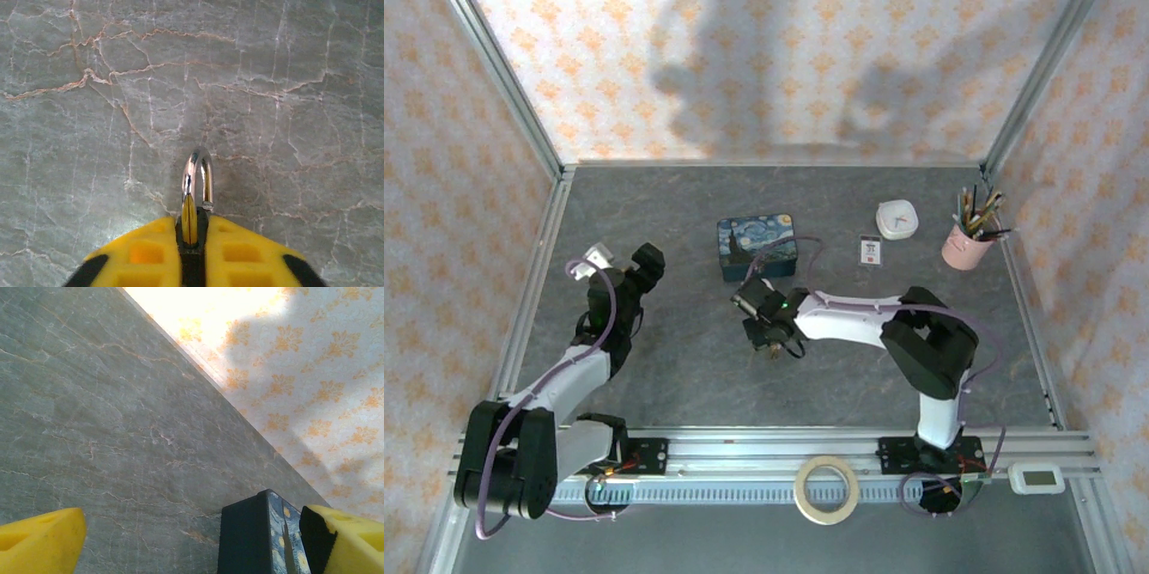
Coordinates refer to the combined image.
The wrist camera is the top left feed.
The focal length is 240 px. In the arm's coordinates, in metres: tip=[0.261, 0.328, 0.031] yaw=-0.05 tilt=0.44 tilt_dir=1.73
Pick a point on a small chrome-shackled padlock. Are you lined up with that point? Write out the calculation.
Small chrome-shackled padlock: at (190, 184)
Going straight down, the gripper lands at: (195, 229)
Offset right in the picture ~ -0.002 m
Offset up in the picture ~ 0.019 m
Picture right, in the arm's axes = (cos(yaw), sin(yaw)) = (cos(-0.05), sin(-0.05)) = (0.999, -0.050)
Picture up, in the arm's axes = (-sin(yaw), cos(yaw)) = (0.050, 0.999)
Move = offset right * picture right + offset up * picture up = -0.002 * (0.999, -0.050) + 0.019 * (0.050, 0.999) = (-0.001, 0.019) m
New position = tip + move = (0.261, 0.328) + (-0.001, 0.019) = (0.260, 0.347) m
Distance to move = sqrt((-0.001)**2 + 0.019**2) = 0.019 m
Lined up (within 0.02 m)? 0.019 < 0.02, so yes
